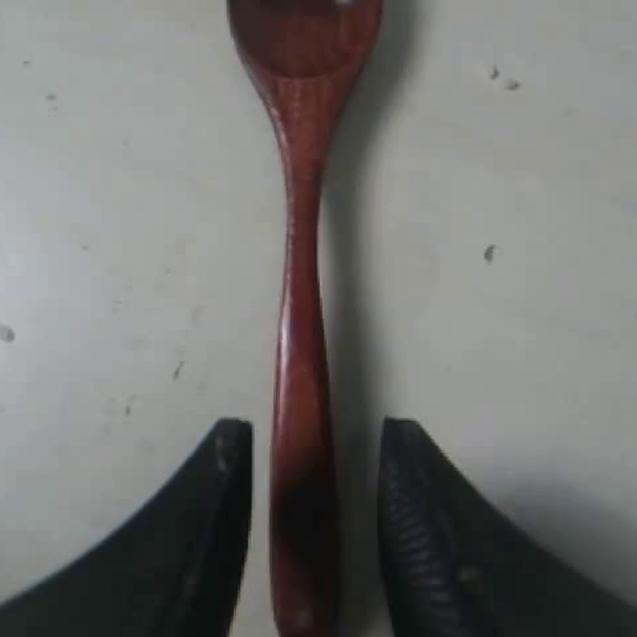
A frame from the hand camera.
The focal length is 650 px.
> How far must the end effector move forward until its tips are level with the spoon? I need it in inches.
2.9
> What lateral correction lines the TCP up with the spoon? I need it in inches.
left: 0.1
